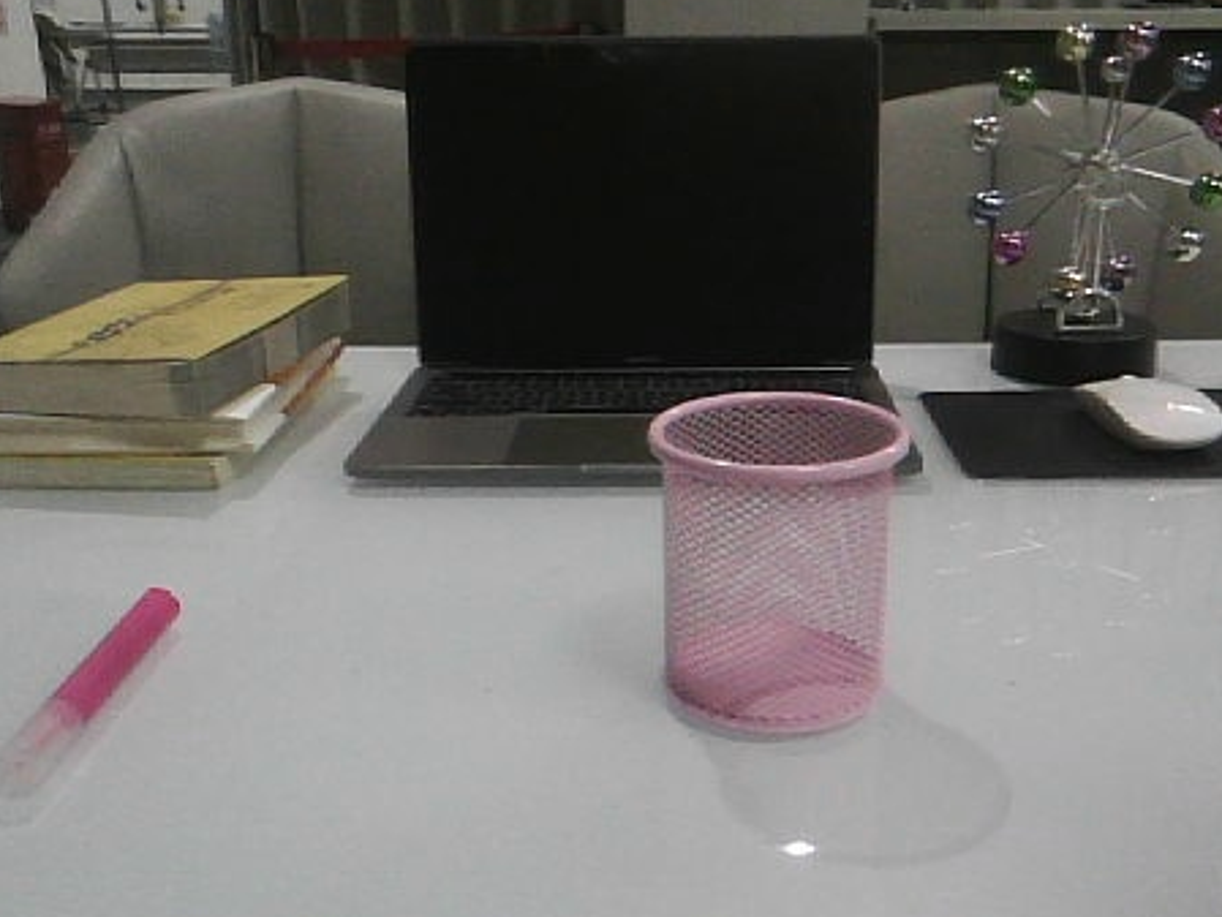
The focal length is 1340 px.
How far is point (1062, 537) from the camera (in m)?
0.636
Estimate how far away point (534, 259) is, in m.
0.871
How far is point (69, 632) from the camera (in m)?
0.551
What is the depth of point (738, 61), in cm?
84.4
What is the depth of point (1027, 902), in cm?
38.3
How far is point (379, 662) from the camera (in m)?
0.523
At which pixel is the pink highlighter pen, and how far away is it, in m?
(110, 668), 0.489 m
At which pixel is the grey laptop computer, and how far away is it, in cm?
(608, 229), 86.9 cm
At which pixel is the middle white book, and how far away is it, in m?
(243, 420), 0.703 m
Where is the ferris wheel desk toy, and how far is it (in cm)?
(1109, 112), 85.0 cm
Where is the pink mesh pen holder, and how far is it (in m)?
(777, 504), 0.427 m
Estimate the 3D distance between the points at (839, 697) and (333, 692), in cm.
18.8
